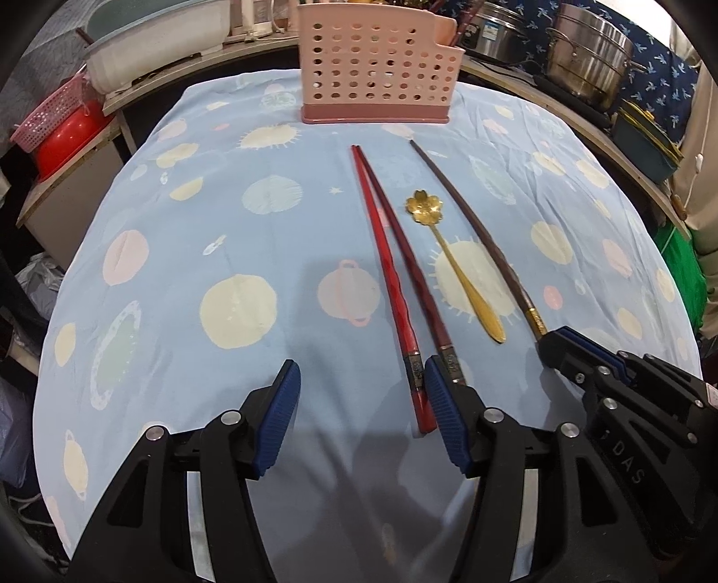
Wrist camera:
camera to the spot at pixel <375, 345> longer than camera to the spot at pixel <475, 184>? Answer: no
Estimate the true distance between the spot at pixel <475, 184> and the spot at pixel <584, 173>. In millimetres, please. Roughly is fine. Digits only. Answer: 236
Quick one: depth of the spot at pixel <238, 107>? In millimetres, please. Roughly is fine. Digits only. Answer: 292
camera-to-spot at pixel <584, 173> minus camera-to-spot at pixel <322, 60>? In millimetres, please. Roughly is fine. Digits only. Answer: 65
Which object has the greater depth, the spot at pixel <319, 225> or the spot at pixel <186, 151>? Answer: spot at pixel <186, 151>
